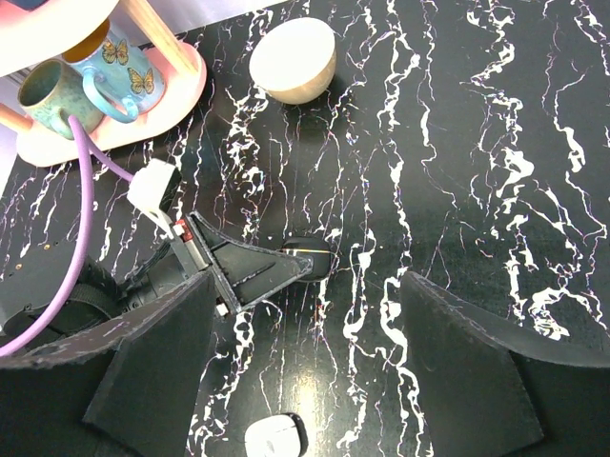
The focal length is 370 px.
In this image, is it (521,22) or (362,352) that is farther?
(521,22)

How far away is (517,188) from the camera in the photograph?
38.0 centimetres

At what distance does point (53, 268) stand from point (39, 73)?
1.549 feet

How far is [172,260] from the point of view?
1.060ft

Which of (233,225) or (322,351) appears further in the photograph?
(233,225)

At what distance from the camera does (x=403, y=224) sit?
0.408 meters

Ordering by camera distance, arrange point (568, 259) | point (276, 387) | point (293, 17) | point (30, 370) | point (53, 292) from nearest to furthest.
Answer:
point (30, 370)
point (53, 292)
point (568, 259)
point (276, 387)
point (293, 17)

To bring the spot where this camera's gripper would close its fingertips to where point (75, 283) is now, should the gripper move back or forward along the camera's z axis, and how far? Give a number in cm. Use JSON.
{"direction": "forward", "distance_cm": 11.1}

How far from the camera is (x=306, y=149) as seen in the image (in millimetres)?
487

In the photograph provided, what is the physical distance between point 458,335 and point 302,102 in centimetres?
44.7

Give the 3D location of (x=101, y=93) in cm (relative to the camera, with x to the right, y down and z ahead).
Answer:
(-28.0, -18.8, 49.9)

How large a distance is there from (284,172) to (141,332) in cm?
41.0

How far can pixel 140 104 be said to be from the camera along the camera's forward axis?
554 mm

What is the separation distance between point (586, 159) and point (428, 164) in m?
0.151

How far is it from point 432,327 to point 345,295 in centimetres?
29.7

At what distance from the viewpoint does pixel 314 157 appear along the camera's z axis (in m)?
0.479

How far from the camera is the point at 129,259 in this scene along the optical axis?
52.5cm

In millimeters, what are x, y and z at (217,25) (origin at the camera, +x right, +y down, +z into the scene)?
(-158, -361, 644)

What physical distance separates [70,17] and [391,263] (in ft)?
1.499

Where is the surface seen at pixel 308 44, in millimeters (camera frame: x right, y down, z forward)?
(-1, -241, 475)

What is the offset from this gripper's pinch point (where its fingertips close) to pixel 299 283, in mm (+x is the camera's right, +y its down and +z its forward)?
(-8, 38, 277)

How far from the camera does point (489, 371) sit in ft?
0.244

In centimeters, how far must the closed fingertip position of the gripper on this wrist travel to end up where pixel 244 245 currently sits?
19.9

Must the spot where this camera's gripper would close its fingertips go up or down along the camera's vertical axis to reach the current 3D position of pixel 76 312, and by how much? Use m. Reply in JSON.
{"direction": "down", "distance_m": 0.038}

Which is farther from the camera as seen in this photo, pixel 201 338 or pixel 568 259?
pixel 568 259

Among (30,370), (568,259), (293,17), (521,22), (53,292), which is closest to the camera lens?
(30,370)

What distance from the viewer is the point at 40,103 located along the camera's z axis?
1.741 ft
